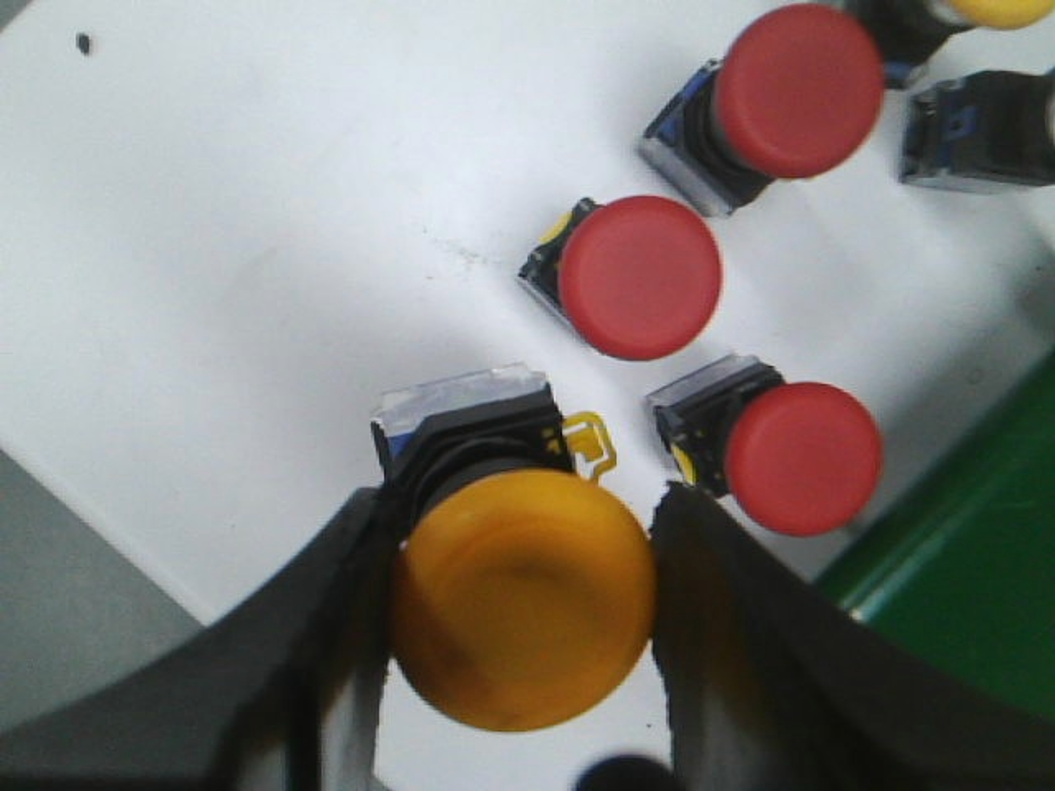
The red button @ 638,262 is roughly 3.8 centimeters across.
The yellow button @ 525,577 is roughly 3.7 centimeters across.
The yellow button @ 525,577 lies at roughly 11.0 centimeters from the camera.
